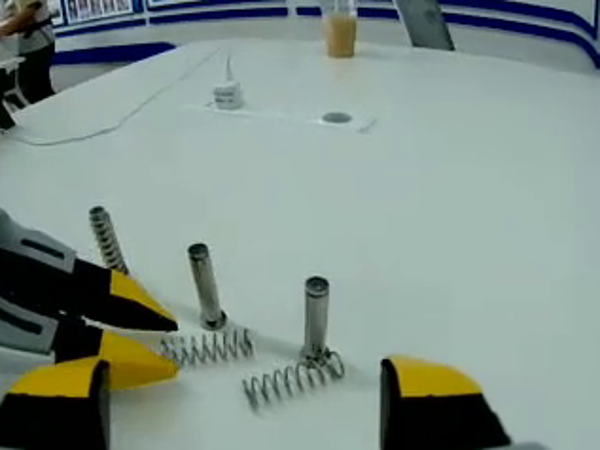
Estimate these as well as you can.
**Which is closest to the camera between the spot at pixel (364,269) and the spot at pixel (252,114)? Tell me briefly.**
It's the spot at pixel (364,269).

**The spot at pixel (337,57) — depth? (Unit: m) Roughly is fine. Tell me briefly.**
About 0.84 m from the camera.

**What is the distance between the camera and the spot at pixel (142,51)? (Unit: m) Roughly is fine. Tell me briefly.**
It's about 2.84 m away.

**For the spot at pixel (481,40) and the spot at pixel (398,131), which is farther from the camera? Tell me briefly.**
The spot at pixel (481,40) is further.

